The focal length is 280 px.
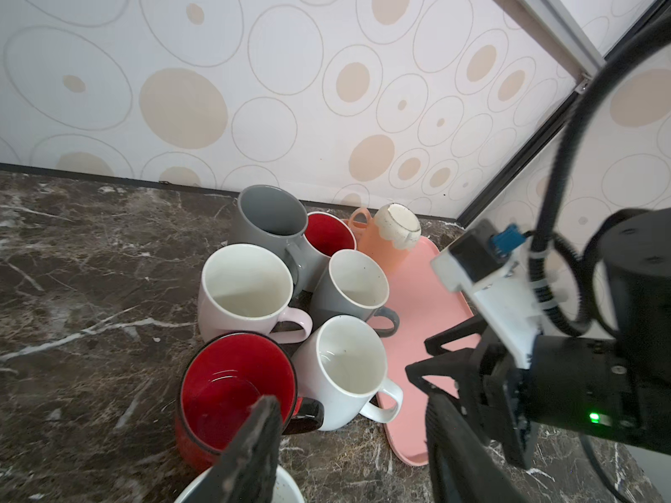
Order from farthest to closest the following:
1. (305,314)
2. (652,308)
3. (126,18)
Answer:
1. (126,18)
2. (305,314)
3. (652,308)

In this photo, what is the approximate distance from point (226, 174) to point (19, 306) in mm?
294

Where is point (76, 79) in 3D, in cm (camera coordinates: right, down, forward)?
(-29.5, -18.5, 34.1)

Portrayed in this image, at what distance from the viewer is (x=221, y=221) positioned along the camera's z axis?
0.433m

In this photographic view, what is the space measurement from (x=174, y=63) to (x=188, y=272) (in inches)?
9.54

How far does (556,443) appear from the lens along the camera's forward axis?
0.439 metres

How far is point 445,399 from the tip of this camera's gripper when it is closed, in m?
0.031

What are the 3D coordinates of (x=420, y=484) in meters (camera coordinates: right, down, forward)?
(0.098, 0.250, 0.317)

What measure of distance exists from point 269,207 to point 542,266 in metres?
0.290

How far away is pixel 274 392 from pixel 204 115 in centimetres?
36.2

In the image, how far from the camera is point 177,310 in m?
0.327

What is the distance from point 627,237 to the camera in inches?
5.17

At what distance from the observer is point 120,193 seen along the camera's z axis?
39.1 centimetres

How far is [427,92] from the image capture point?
507 millimetres

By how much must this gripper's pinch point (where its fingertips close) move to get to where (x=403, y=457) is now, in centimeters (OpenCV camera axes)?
(7.3, 16.9, 22.3)

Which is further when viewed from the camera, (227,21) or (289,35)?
(289,35)

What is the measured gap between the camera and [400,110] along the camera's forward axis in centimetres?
52.0

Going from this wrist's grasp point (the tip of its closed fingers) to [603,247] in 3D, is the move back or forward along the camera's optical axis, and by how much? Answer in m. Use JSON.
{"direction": "forward", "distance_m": 0.040}

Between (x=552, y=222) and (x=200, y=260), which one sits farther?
(x=200, y=260)

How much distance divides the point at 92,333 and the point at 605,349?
41.4 cm

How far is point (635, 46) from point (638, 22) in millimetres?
739

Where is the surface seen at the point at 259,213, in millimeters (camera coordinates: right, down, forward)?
(-93, -44, 355)

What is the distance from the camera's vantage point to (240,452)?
0.070m

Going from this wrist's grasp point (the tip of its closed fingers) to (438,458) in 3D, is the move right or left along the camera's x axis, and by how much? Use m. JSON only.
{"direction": "right", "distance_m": 0.025}

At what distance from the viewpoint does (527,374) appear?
0.593 feet

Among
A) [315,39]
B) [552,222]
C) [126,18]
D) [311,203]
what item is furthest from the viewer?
[311,203]
